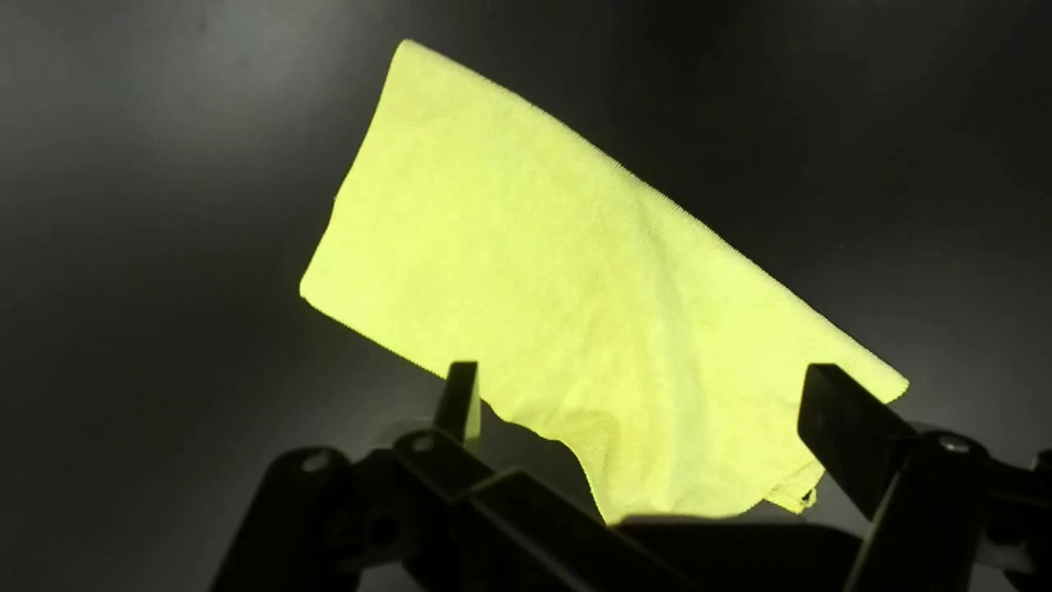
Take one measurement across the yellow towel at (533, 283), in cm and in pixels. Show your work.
True size ≈ 35.4 cm
Edges: (358, 155), (812, 487)
Size in pixels = √((812 - 358)² + (487 - 155)²) = 562 px
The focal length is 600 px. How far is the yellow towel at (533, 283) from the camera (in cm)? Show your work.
Depth = focal length × true size / size in pixels = 600 × 35.4 / 562 = 37.8 cm
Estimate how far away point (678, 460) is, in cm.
38.1
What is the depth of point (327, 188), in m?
0.40
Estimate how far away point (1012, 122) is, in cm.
33.1
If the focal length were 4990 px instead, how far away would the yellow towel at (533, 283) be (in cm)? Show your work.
Depth = focal length × true size / size in pixels = 4990 × 35.4 / 562 = 314.3 cm
